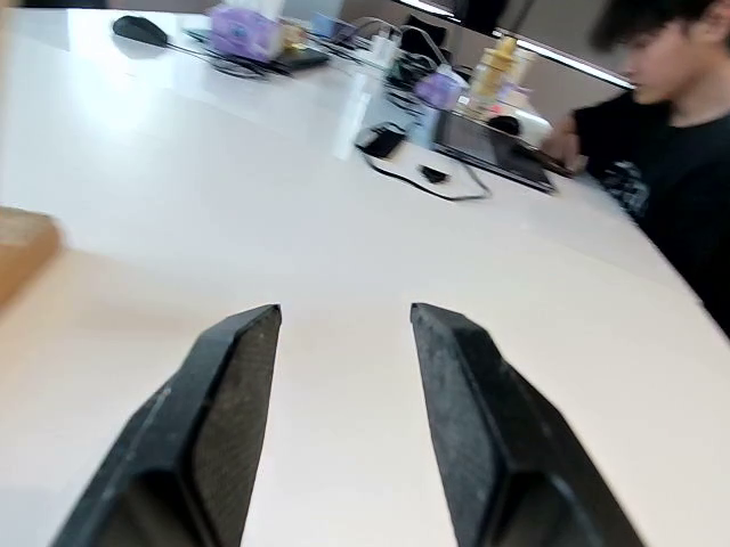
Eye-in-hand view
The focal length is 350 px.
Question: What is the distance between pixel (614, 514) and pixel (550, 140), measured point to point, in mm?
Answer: 889 mm.

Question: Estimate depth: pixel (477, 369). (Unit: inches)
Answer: 2.6 in.

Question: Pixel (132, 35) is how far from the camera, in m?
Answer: 0.525 m.

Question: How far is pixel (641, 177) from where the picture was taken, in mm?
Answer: 665 mm.

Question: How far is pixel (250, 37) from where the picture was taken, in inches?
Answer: 23.7 in.

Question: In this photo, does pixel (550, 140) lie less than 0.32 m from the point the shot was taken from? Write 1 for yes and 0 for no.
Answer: 0

